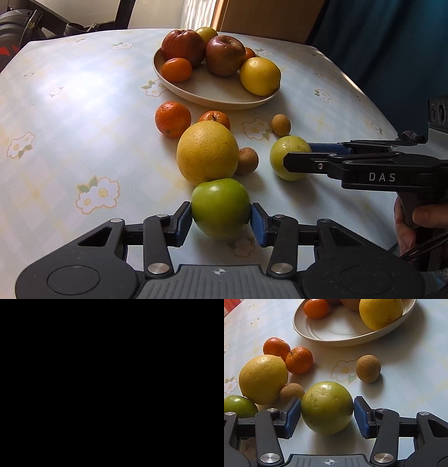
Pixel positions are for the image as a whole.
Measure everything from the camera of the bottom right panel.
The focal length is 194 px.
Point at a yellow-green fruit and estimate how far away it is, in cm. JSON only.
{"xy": [327, 407], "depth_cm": 13.2}
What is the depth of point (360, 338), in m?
0.214
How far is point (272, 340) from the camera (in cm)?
25.8
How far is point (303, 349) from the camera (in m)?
0.236
